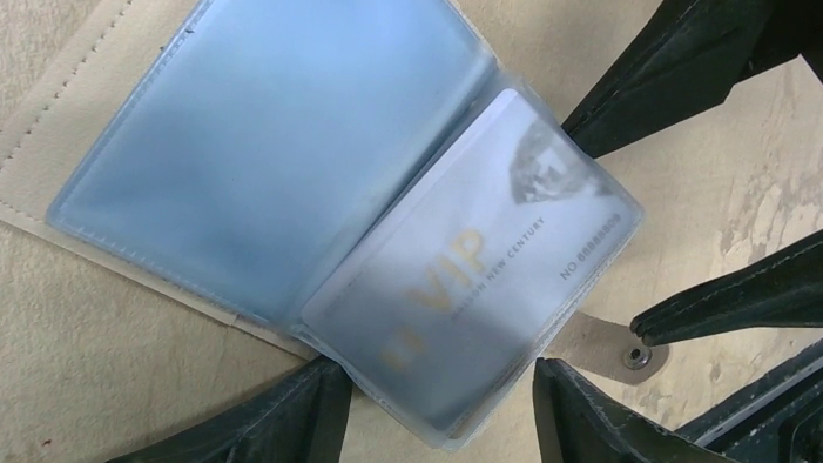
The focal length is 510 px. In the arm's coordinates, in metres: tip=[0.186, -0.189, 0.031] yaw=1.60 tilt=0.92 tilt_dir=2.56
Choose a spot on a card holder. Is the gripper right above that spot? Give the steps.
Card holder: pixel (326, 129)
Where the gripper would land: (441, 365)
Gap right in the image ~ -0.032 m
Gap up in the image ~ 0.064 m
Image right, in the arm's axes = (cos(yaw), sin(yaw)) = (cos(1.60), sin(1.60)) = (-0.029, 1.000)
Image up, in the arm's axes = (-sin(yaw), cos(yaw)) = (-1.000, -0.029)
Move = gap right * image right + gap up * image up = -0.032 * (-0.029, 1.000) + 0.064 * (-1.000, -0.029) = (-0.063, -0.034) m
New position = tip + move = (0.186, -0.189) + (-0.063, -0.034) = (0.123, -0.223) m
Distance to move = sqrt((-0.063)**2 + (-0.034)**2) = 0.072 m
Lined up (within 0.02 m)? 0.072 >= 0.02, so no
